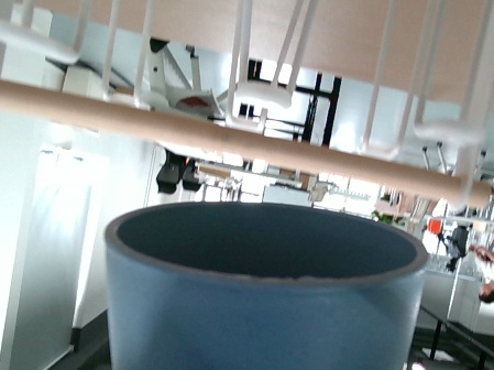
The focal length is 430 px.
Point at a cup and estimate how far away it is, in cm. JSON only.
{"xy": [267, 337], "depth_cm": 7.3}
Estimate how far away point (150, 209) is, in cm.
11.1
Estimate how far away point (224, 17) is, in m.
0.46
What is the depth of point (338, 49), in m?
0.49
